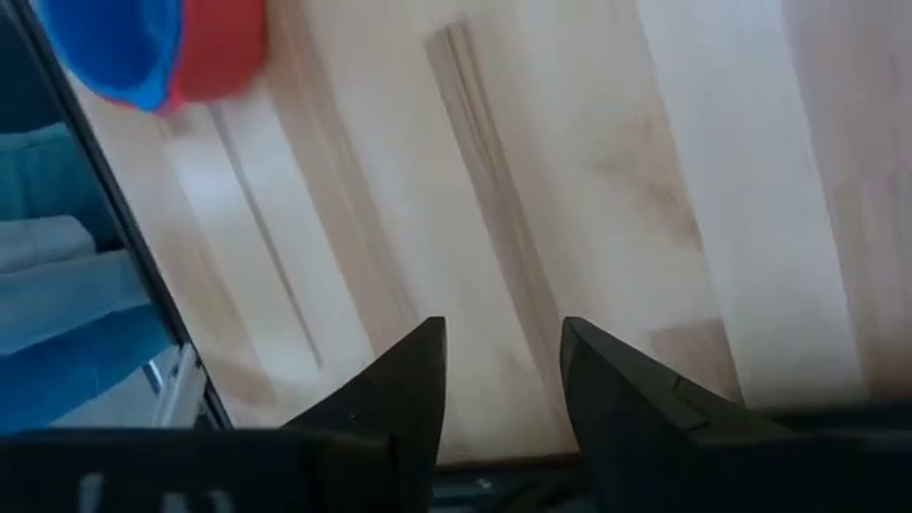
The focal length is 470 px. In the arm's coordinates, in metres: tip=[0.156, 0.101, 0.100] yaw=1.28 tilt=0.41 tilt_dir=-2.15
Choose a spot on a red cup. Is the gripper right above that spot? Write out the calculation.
Red cup: at (230, 59)
Where the gripper would land: (582, 249)
Gap right in the image ≈ -0.164 m
Gap up in the image ≈ 0.084 m
Image right, in the arm's axes = (cos(yaw), sin(yaw)) = (cos(1.28), sin(1.28)) = (0.287, 0.958)
Image up, in the arm's axes = (-sin(yaw), cos(yaw)) = (-0.958, 0.287)
Move = gap right × image right + gap up × image up = -0.164 × (0.287, 0.958) + 0.084 × (-0.958, 0.287) = (-0.128, -0.133) m
Goal = tip + move = (0.156, 0.101) + (-0.128, -0.133) = (0.028, -0.032) m
Length of the move = √((-0.128)² + (-0.133)²) = 0.185 m
Lined up (within 0.02 m)? 0.185 ≥ 0.02, so no
